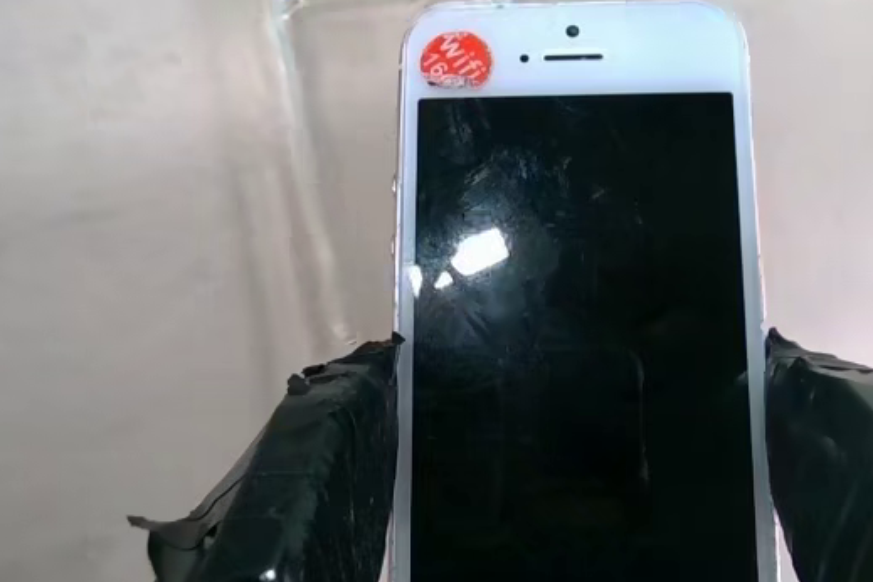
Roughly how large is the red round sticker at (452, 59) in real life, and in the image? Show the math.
Real size ≈ 1.1 cm
Edges: (421, 59), (492, 59)
Size in the image = 492 − 421 = 71 px
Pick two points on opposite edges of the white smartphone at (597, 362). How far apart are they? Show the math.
Real size ≈ 5.2 cm
Edges: (400, 366), (762, 360)
Size in the image = √((762 − 400)² + (366 − 360)²) = 362 px
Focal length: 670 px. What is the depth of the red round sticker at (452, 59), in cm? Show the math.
Distance from the camera = focal length × real size ÷ size in the image = 670 × 1.1 ÷ 71 = 10.4 cm
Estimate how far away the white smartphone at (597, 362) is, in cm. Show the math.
Distance from the camera = focal length × real size ÷ size in the image = 670 × 5.2 ÷ 362 = 9.6 cm
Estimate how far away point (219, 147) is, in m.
0.152
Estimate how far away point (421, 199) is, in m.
0.102
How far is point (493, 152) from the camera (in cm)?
10.2
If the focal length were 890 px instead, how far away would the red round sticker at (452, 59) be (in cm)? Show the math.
Distance from the camera = focal length × real size ÷ size in the image = 890 × 1.1 ÷ 71 = 13.8 cm
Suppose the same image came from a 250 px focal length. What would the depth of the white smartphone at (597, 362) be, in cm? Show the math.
Distance from the camera = focal length × real size ÷ size in the image = 250 × 5.2 ÷ 362 = 3.6 cm
